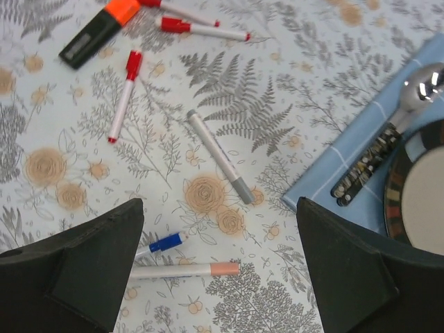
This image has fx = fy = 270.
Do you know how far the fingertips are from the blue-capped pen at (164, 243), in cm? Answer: roughly 15.3 centimetres
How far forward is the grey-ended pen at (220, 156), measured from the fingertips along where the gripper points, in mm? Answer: Roughly 127 millimetres ahead of the tips.
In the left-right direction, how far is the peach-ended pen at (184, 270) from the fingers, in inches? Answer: 1.5 inches to the left or so.
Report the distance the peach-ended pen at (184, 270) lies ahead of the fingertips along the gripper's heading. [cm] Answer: That'd be 1.9 centimetres.
